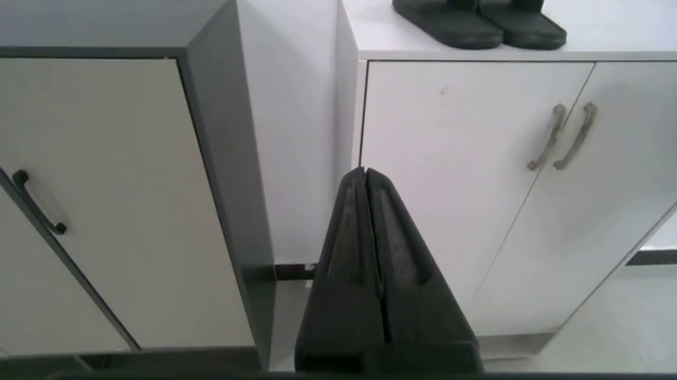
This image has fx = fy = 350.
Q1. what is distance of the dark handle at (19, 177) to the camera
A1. 11.8 inches.

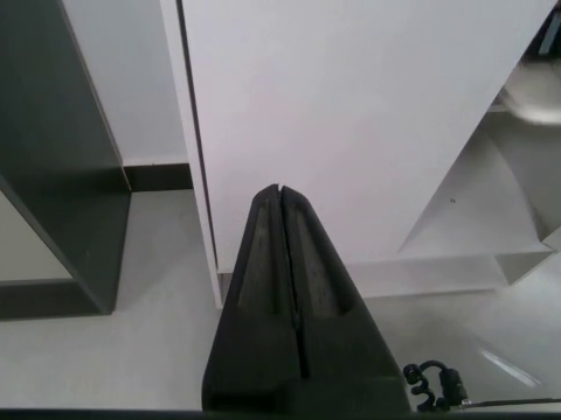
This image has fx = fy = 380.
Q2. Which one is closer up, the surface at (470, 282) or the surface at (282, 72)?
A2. The surface at (282, 72).

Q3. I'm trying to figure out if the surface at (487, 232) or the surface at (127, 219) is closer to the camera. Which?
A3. The surface at (487, 232).

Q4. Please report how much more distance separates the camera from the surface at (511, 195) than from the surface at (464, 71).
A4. 9.9 inches.

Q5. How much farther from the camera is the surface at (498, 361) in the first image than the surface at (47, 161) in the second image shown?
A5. 11.9 inches.

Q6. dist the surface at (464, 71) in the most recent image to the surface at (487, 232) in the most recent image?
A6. 11.0 inches.

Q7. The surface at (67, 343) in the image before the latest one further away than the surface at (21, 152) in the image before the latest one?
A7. Yes.

